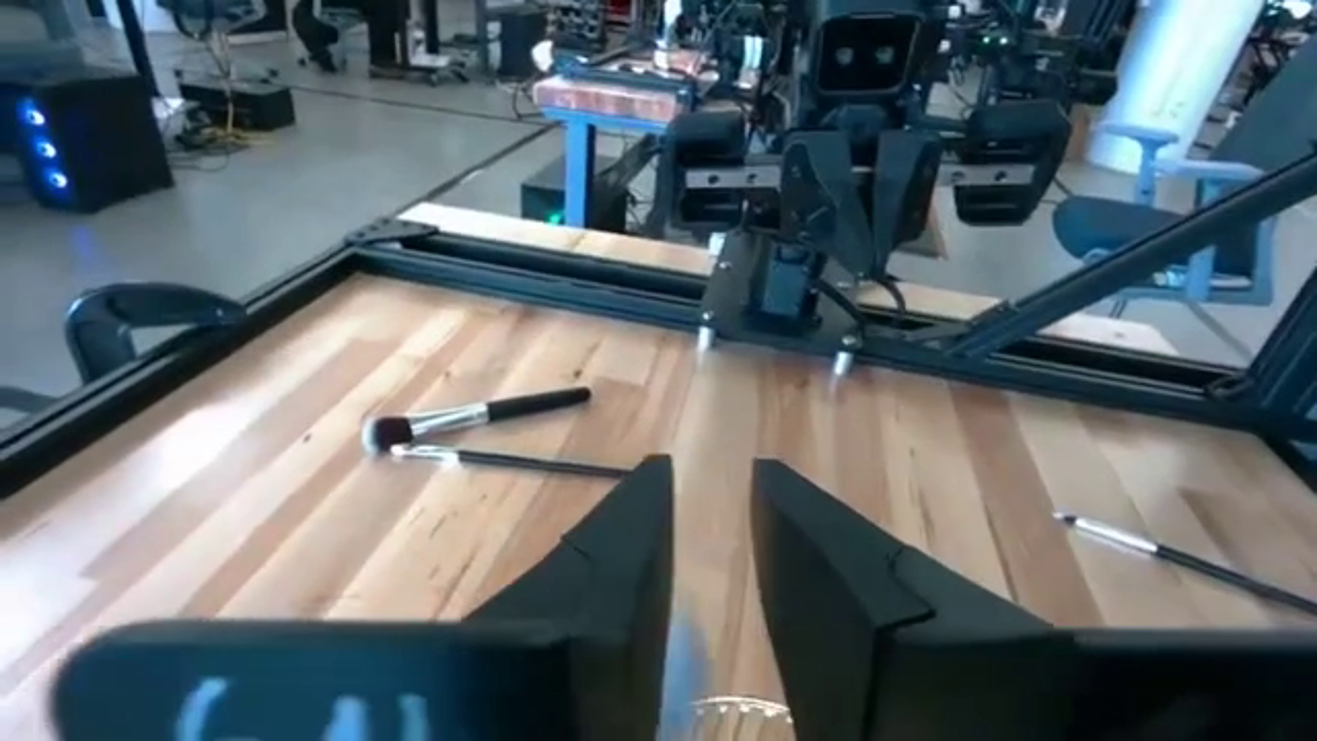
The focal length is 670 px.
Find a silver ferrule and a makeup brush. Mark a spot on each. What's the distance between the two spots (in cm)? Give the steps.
Silver ferrule: pixel (468, 414), depth ~ 41.1 cm
Makeup brush: pixel (385, 431), depth ~ 38.3 cm
Gap in the image plane ~ 4.0 cm
Depth gap = 41.1 - 38.3 = 2.8 cm
Distance = sqrt(gap in the image plane**2 + depth gap**2) = sqrt(4.0**2 + 2.8**2) = 4.9 cm
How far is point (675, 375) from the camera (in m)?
0.486
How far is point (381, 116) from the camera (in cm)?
417.0
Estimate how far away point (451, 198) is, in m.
3.097
